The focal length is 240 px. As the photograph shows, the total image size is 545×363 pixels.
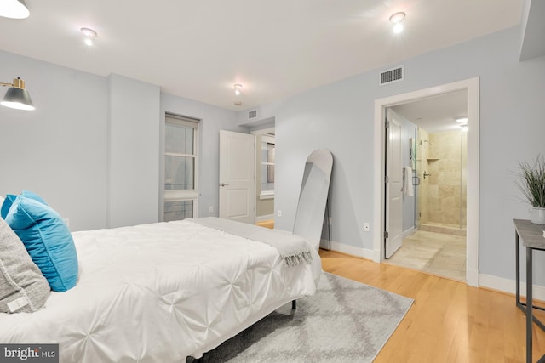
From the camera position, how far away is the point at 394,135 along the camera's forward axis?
11.5ft

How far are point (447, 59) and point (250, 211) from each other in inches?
165

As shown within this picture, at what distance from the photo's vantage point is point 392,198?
341 centimetres

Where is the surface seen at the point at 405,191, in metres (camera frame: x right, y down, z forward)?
(2.27, 0.17, 4.18)

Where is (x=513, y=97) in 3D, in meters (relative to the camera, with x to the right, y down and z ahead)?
(2.28, -0.80, 2.32)

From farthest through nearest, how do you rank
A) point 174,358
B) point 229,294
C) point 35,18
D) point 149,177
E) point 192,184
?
point 192,184
point 149,177
point 35,18
point 229,294
point 174,358

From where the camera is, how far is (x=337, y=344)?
162cm

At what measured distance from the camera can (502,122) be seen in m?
2.37

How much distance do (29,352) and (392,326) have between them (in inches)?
80.8

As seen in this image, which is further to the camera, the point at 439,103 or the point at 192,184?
the point at 192,184

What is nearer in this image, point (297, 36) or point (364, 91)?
point (297, 36)

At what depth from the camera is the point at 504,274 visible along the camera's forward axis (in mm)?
2365

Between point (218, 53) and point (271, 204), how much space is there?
440cm

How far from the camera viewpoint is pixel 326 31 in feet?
7.94

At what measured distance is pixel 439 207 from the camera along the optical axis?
5754 millimetres

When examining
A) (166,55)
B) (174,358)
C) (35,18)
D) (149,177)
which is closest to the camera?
(174,358)

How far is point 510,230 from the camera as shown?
2338 mm

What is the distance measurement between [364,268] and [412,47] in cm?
260

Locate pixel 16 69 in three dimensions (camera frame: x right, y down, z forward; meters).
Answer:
(-3.05, -1.34, 2.92)

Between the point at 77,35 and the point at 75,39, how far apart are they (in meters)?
0.12

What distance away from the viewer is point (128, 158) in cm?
356

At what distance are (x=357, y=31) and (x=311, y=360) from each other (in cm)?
278
